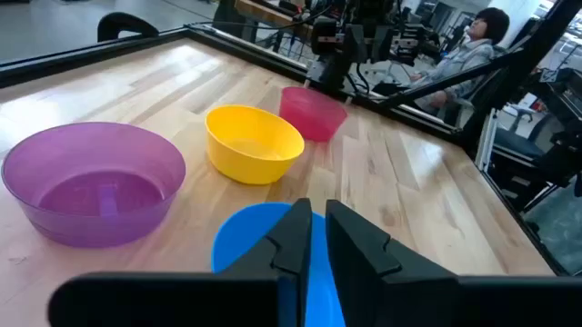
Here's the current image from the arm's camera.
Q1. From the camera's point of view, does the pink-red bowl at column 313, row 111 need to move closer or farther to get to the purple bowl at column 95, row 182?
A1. closer

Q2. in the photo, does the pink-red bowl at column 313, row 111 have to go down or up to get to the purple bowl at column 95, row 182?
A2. down

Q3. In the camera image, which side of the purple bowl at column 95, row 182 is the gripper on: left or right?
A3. right

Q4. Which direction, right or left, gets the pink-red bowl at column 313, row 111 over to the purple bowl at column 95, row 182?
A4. left

